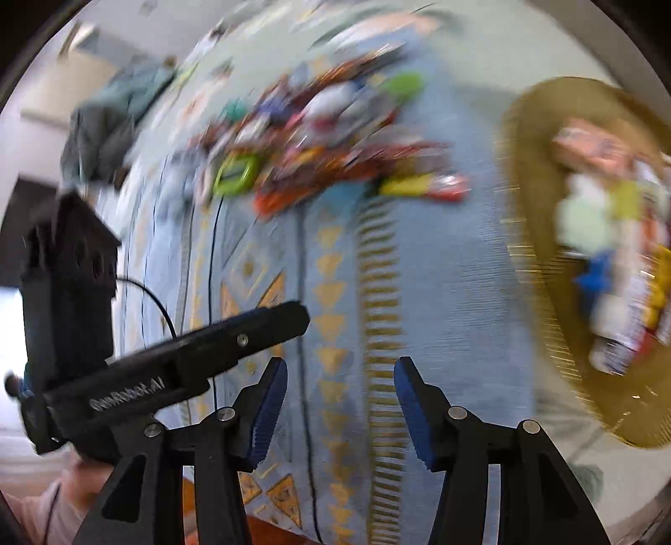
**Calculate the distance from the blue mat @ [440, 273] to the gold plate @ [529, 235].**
I'd say 79 mm.

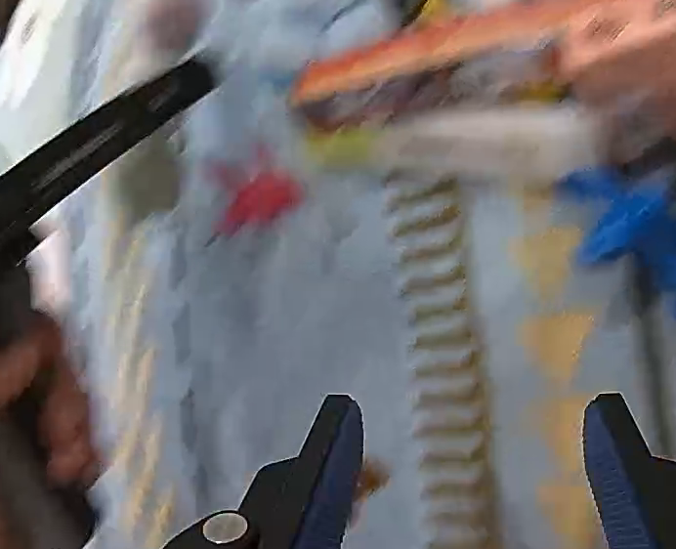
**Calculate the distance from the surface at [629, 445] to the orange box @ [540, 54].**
I'd say 103 mm.

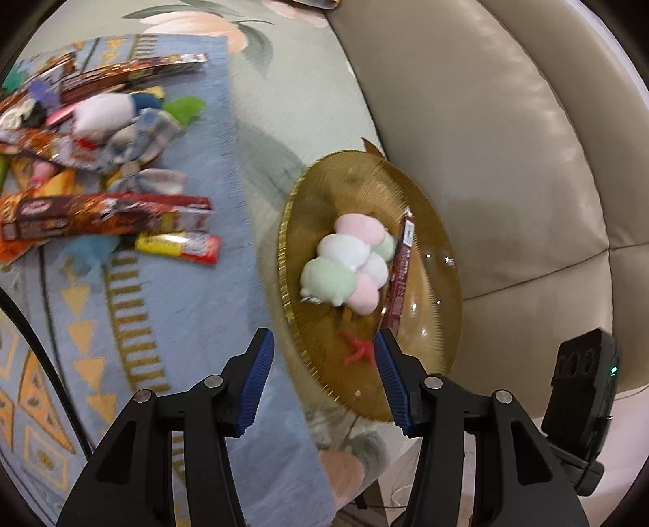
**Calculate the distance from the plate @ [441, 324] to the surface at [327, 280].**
I'd say 196 mm.

